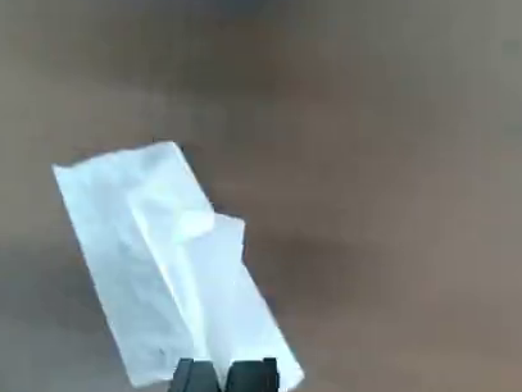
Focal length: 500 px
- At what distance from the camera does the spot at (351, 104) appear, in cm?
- 17.2 cm.
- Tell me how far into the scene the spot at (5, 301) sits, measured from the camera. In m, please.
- 0.200 m.
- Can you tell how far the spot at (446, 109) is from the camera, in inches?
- 6.9 in.
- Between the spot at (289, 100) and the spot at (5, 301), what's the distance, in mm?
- 140 mm.
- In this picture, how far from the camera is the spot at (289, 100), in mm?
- 171 mm.
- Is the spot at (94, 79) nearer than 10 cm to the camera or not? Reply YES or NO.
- NO.
